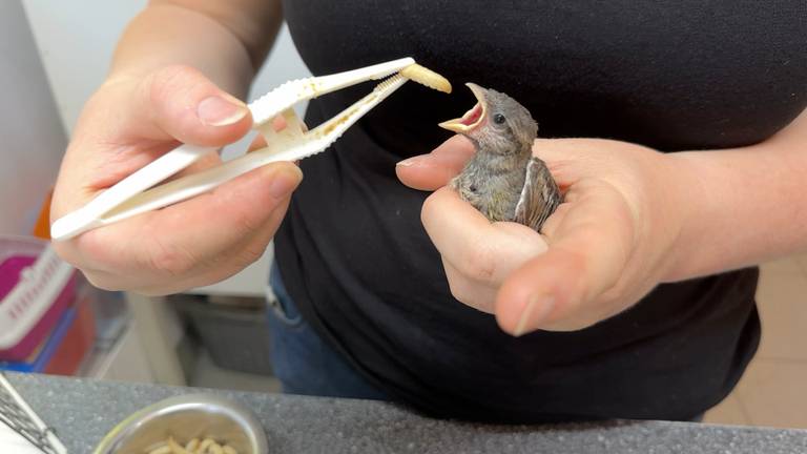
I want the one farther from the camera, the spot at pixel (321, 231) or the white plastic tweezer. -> Looks like the spot at pixel (321, 231).
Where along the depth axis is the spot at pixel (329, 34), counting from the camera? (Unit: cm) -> Maybe 34.2cm.
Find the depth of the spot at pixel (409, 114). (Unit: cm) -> Maybe 35.6cm.
